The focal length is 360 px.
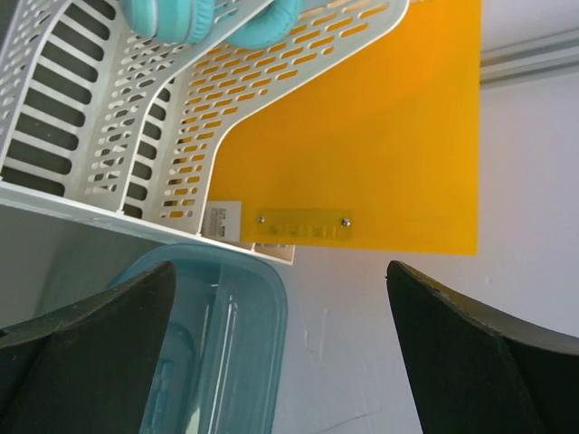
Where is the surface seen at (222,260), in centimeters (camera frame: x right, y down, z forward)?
(-7.6, 4.6, 39.9)

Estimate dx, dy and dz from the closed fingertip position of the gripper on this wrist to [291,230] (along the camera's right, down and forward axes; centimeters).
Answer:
(0.6, -1.0, 20.4)

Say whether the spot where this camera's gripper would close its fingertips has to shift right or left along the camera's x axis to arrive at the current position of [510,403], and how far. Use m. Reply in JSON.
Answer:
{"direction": "right", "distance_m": 0.047}

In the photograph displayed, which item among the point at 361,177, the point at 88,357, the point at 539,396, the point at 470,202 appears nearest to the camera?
the point at 539,396

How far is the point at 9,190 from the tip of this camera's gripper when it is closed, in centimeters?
19.6

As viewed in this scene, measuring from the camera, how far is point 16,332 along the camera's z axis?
77 millimetres

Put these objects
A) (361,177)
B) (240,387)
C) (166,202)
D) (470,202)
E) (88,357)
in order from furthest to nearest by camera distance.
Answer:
(240,387), (166,202), (361,177), (470,202), (88,357)

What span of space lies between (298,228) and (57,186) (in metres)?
0.223

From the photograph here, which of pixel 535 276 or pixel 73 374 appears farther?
pixel 535 276

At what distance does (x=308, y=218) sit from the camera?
0.349 meters

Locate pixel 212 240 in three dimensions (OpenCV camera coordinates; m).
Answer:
(-0.076, 0.020, 0.351)

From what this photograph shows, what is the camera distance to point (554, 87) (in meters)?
0.371

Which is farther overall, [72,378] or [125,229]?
[125,229]

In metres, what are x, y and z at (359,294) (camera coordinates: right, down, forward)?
(0.086, 0.091, 0.433)

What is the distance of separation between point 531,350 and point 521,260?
34.3cm

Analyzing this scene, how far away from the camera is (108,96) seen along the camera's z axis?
1.111 feet

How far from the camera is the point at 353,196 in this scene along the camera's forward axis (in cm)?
33.8

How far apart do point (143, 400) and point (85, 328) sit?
0.047 metres

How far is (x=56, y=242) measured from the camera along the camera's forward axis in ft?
1.033

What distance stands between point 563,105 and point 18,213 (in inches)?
20.68

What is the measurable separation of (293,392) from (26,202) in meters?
0.361

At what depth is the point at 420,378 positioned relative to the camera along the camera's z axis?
0.371 ft

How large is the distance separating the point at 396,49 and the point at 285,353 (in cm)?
38.1

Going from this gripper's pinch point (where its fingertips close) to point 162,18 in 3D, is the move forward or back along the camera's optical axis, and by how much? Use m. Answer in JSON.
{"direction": "forward", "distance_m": 0.085}

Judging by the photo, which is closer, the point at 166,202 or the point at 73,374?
the point at 73,374

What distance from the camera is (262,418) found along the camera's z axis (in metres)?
0.449

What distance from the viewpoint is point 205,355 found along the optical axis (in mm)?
457
